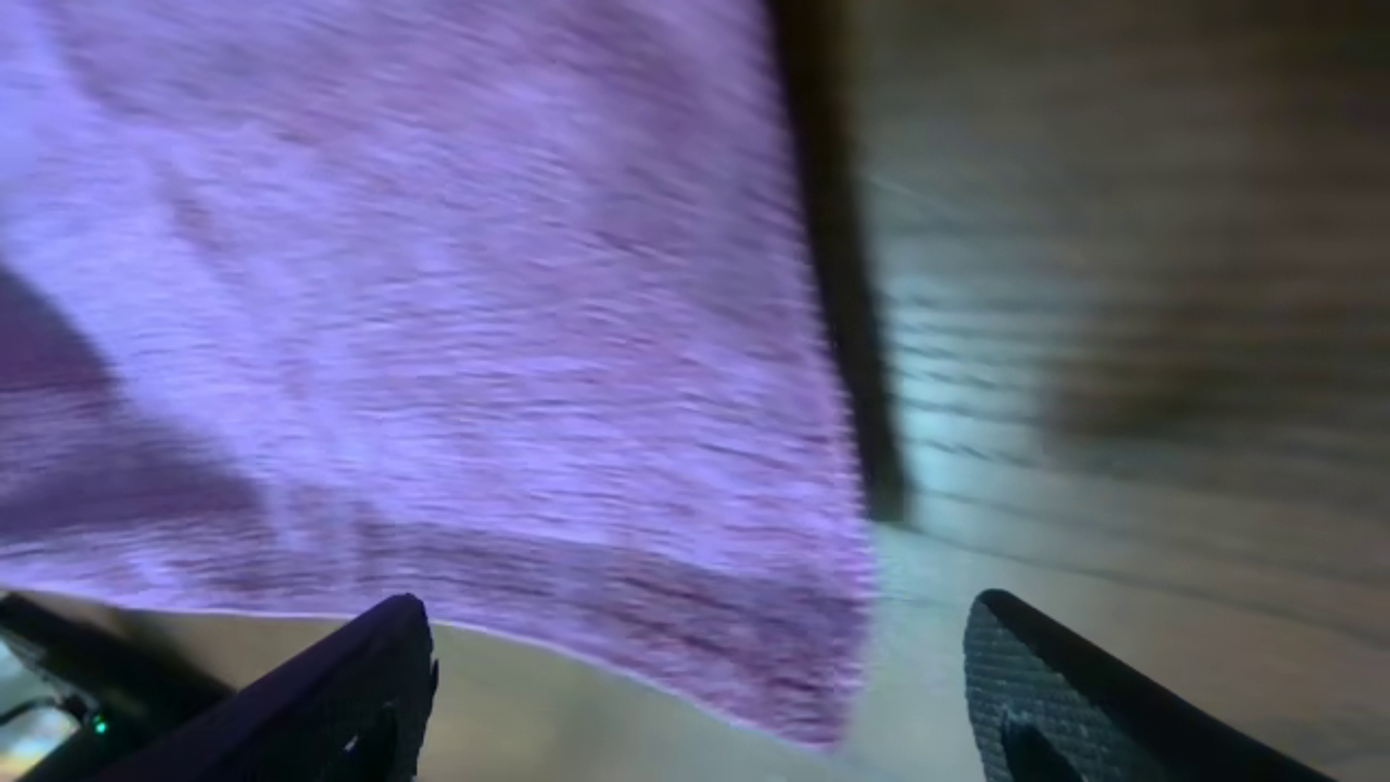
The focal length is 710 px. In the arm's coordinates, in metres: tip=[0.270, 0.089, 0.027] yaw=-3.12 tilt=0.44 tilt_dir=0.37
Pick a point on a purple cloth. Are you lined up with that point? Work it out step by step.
Purple cloth: pixel (413, 350)
Where the gripper would land: (777, 477)
Error right in the picture ≈ -0.081 m
Error up in the picture ≈ 0.007 m
Picture right, in the arm's axes = (cos(yaw), sin(yaw)) = (cos(-3.12), sin(-3.12)) = (-1.000, -0.022)
Picture up, in the arm's axes = (-sin(yaw), cos(yaw)) = (0.022, -1.000)
Move = error right × picture right + error up × picture up = -0.081 × (-1.000, -0.022) + 0.007 × (0.022, -1.000) = (0.081, -0.005) m
Target = tip + move = (0.270, 0.089) + (0.081, -0.005) = (0.351, 0.084) m
Distance to move = √(0.081² + (-0.005)²) = 0.081 m
Lined up (within 0.02 m)? 0.081 ≥ 0.02, so no
